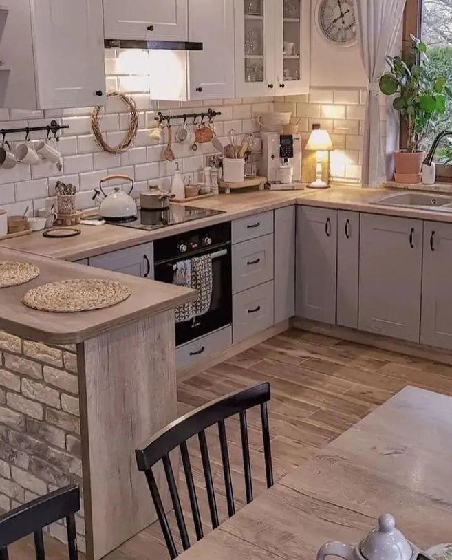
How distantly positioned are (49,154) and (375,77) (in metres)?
2.15

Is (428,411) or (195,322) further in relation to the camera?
(195,322)

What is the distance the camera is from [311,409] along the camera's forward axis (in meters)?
4.00

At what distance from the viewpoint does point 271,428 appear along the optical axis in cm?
378

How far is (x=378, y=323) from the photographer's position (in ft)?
15.5

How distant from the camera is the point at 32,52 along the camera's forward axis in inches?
143

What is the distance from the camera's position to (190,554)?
1543mm

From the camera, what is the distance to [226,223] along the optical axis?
14.5ft

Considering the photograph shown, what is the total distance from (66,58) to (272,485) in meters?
2.58

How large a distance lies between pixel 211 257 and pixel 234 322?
18.3 inches

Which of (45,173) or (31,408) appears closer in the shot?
(31,408)

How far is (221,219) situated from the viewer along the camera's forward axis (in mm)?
4350

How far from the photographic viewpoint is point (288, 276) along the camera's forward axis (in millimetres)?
4986

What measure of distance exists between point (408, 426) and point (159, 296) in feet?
3.72

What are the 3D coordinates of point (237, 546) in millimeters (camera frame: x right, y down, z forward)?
(23, 513, 1558)

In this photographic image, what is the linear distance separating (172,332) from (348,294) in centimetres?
207

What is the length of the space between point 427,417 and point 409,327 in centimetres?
257

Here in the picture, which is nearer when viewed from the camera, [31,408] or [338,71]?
[31,408]

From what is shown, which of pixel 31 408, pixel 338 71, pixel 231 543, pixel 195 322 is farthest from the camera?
pixel 338 71

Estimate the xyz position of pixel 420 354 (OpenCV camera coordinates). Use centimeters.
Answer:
(115, 44, 467)

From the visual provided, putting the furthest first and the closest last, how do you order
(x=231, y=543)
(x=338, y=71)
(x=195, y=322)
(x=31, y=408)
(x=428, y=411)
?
(x=338, y=71) > (x=195, y=322) > (x=31, y=408) > (x=428, y=411) > (x=231, y=543)

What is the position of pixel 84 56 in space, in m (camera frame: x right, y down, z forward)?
(-0.69, -1.09, 3.86)

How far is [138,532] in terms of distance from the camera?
301cm
